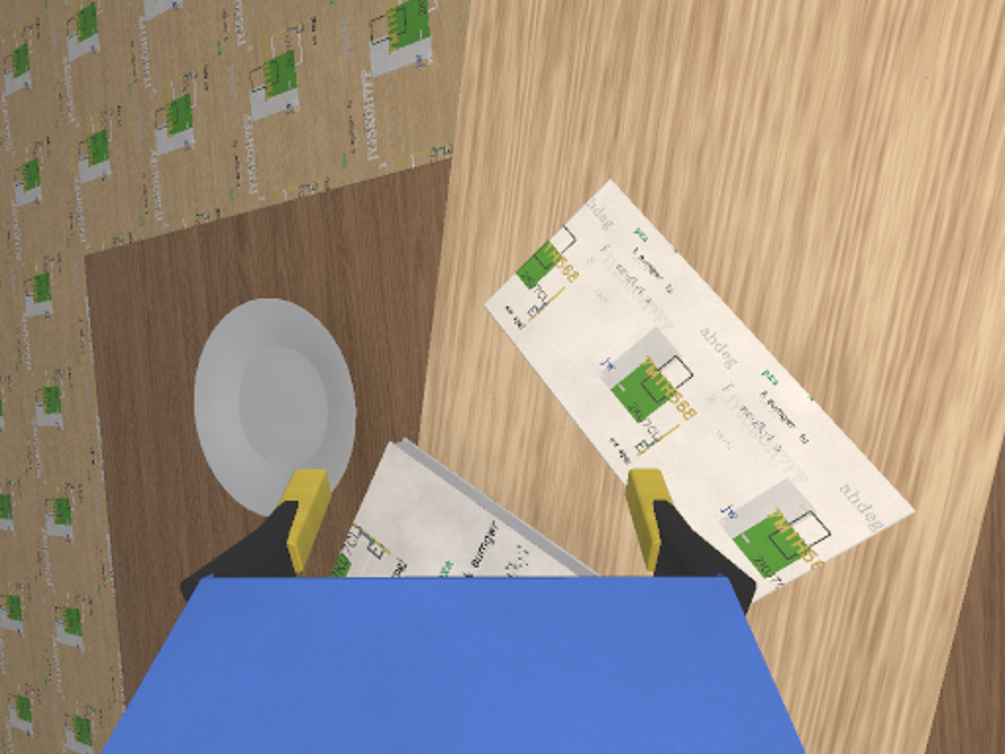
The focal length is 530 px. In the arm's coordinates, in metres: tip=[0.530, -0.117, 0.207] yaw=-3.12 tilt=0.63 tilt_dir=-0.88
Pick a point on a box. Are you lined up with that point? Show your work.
Box: at (689, 395)
Where the gripper would land if lowered vertically: (603, 418)
Offset right in the picture ≈ 0.056 m
Offset up in the picture ≈ 0.023 m
Picture right, in the arm's axes = (cos(yaw), sin(yaw)) = (cos(-3.12), sin(-3.12)) = (-1.000, -0.022)
Picture up, in the arm's axes = (-sin(yaw), cos(yaw)) = (0.022, -1.000)
Move = offset right × picture right + offset up × picture up = 0.056 × (-1.000, -0.022) + 0.023 × (0.022, -1.000) = (-0.055, -0.024) m
New position = tip + move = (0.530, -0.117) + (-0.055, -0.024) = (0.475, -0.141) m
Distance to move = √((-0.055)² + (-0.024)²) = 0.060 m
Lined up (within 0.02 m)? 0.060 ≥ 0.02, so no
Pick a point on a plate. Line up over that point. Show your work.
Plate: at (271, 401)
Where the gripper would land if lowered vertically: (603, 418)
Offset right in the picture ≈ -0.266 m
Offset up in the picture ≈ 0.000 m
Picture right, in the arm's axes = (cos(yaw), sin(yaw)) = (cos(-3.12), sin(-3.12)) = (-1.000, -0.022)
Picture up, in the arm's axes = (-sin(yaw), cos(yaw)) = (0.022, -1.000)
Move = offset right × picture right + offset up × picture up = -0.266 × (-1.000, -0.022) + 0.000 × (0.022, -1.000) = (0.266, 0.006) m
New position = tip + move = (0.530, -0.117) + (0.266, 0.006) = (0.796, -0.111) m
Distance to move = √(0.266² + 0.006²) = 0.266 m
Already lined up (within 0.02 m)? 0.266 ≥ 0.02, so no
